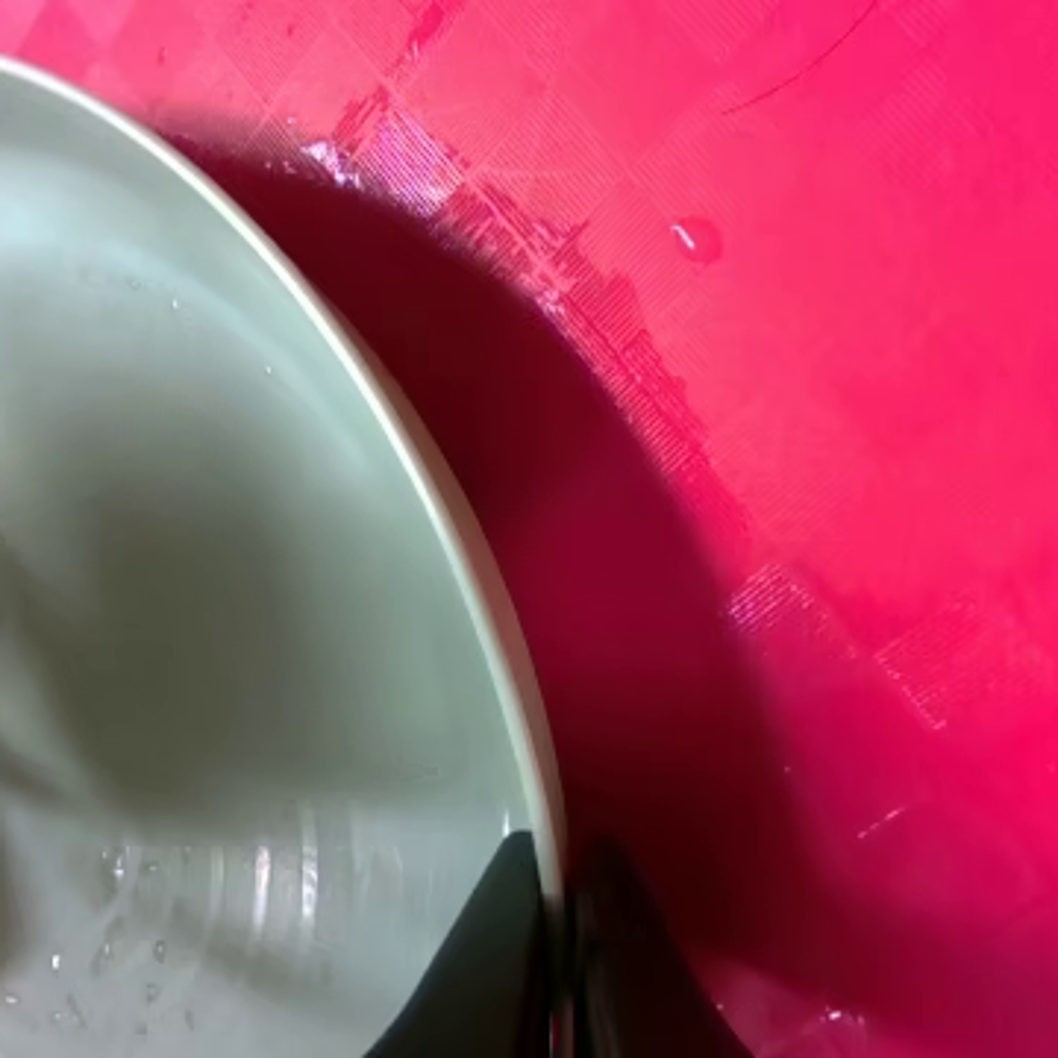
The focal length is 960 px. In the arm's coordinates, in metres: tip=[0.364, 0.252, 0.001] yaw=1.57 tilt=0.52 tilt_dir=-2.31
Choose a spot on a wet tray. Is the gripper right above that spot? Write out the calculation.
Wet tray: at (1041, 442)
Where the gripper would land: (586, 847)
Offset right in the image ≈ 0.042 m
Offset up in the image ≈ 0.044 m
Image right, in the arm's axes = (cos(yaw), sin(yaw)) = (cos(1.57), sin(1.57)) = (0.001, 1.000)
Image up, in the arm's axes = (-sin(yaw), cos(yaw)) = (-1.000, 0.001)
Move = offset right × image right + offset up × image up = 0.042 × (0.001, 1.000) + 0.044 × (-1.000, 0.001) = (-0.044, 0.042) m
Target = tip + move = (0.364, 0.252) + (-0.044, 0.042) = (0.320, 0.294) m
Length of the move = √((-0.044)² + 0.042²) = 0.061 m
Lined up (within 0.02 m)? 0.061 ≥ 0.02, so no
